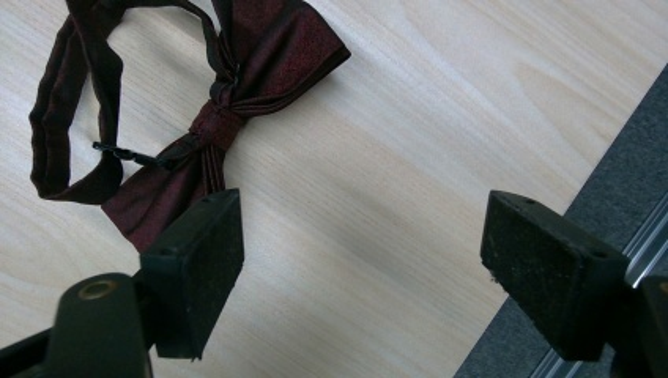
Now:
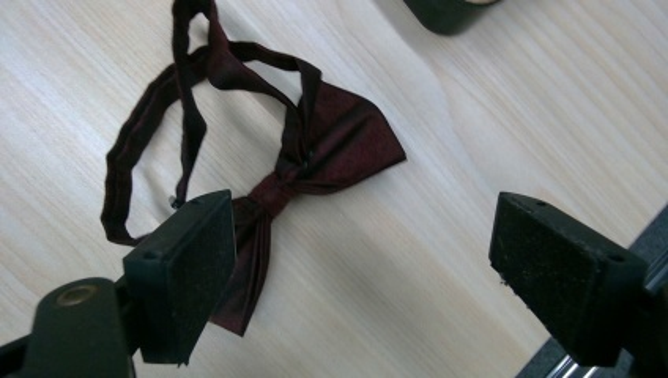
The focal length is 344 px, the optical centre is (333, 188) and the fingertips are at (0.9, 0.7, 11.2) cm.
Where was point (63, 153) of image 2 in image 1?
out of view
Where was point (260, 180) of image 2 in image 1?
[198, 111]
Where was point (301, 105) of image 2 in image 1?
[216, 14]
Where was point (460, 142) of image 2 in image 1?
[417, 29]
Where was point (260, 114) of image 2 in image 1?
[190, 45]
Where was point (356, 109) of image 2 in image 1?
[284, 10]
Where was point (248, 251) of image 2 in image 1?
[201, 190]
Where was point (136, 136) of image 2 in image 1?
[60, 92]
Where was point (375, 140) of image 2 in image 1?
[310, 39]
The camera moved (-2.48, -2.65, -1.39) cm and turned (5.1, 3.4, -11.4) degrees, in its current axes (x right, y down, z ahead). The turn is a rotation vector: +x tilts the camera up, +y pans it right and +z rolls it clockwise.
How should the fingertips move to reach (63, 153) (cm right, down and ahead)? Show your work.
Same point in image 1: out of view, so can't triangulate
Depth by eye ≈ 15.8 cm
Right of the camera = (x − centre x) × depth / focal length = (63 − 333) × 15.8 / 344 = -12.4 cm
Down from the camera = (y − centre y) × depth / focal length = (153 − 188) × 15.8 / 344 = -1.6 cm
Offset = (right, down, depth) − fingertips = (-12.4, -1.6, 15.8) − (0.9, 0.7, 11.2) = (-13.3, -2.3, 4.6) cm
Between the fingers? no
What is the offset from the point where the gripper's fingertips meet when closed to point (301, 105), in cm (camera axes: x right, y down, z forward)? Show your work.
Same point in image 1: (216, 14)
Lens distortion: small
With the camera's turn undone = (216, 14) rotated by (-5.1, -3.4, 11.4) degrees = (232, 27)
Disparity in y = 27 − 105 = -78 px
Pixels from centre = 27 − 188 = -161 px
Depth = (focal length × move down − pixels from centre × move ahead) / disparity = (344 × (-2.65) − (-161) × (-1.39)) / (-78) = (-911.6 − 223.79) / (-78) = -1135.39 / (-78) = 14.6 cm
Right of the camera = (x − centre x) × depth / focal length = (301 − 333) × 14.6 / 344 = -1.4 cm
Down from the camera = (y − centre y) × depth / focal length = (105 − 188) × 14.6 / 344 = -3.5 cm
Offset = (right, down, depth) − fingertips = (-1.4, -3.5, 14.6) − (0.9, 0.7, 11.2) = (-2.3, -4.2, 3.4) cm
Between the fingers? no
